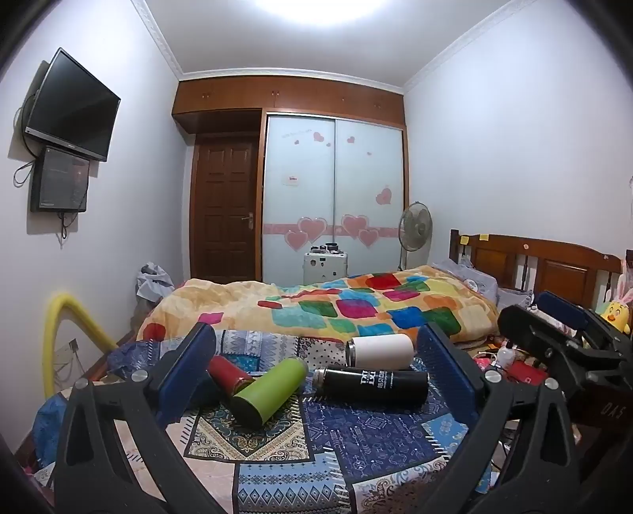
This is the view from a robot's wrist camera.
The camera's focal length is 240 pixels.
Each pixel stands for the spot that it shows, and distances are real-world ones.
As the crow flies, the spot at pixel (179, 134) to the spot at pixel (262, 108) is 1.06 meters.
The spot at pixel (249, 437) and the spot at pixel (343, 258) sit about 1.77 meters from each other.
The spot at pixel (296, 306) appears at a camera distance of 0.89 meters.
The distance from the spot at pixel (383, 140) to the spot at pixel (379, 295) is 1.91 meters.
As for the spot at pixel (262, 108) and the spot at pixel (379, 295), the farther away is the spot at pixel (262, 108).
